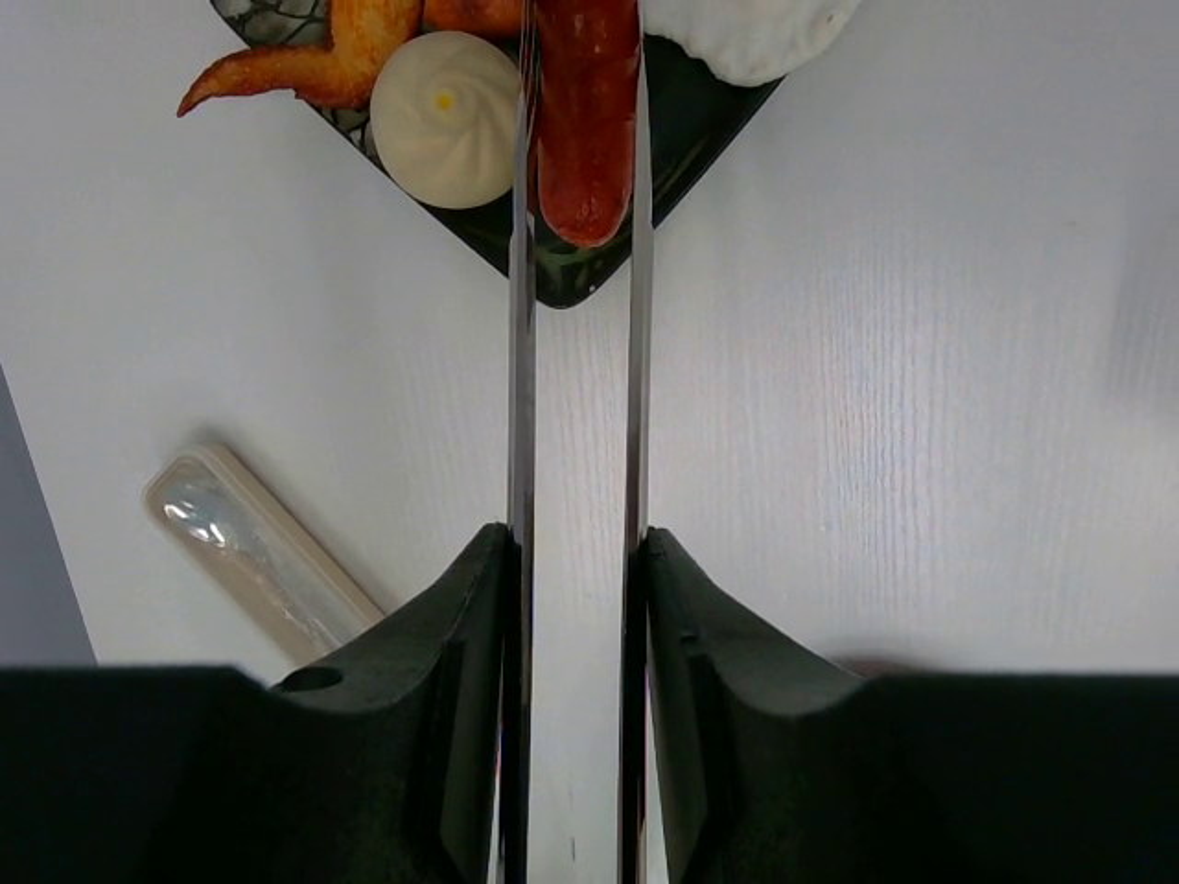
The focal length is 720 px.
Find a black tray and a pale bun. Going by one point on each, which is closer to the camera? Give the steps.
Black tray: at (553, 273), depth ≈ 27.8 cm
Pale bun: at (444, 115), depth ≈ 24.1 cm
Comparison: 24.1 < 27.8
Closer: pale bun
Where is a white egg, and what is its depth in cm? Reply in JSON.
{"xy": [745, 34], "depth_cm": 23.6}
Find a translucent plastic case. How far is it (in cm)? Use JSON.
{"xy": [260, 553], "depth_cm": 35.1}
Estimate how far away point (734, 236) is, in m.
0.280
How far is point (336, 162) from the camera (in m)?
0.301
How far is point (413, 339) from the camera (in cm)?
31.9
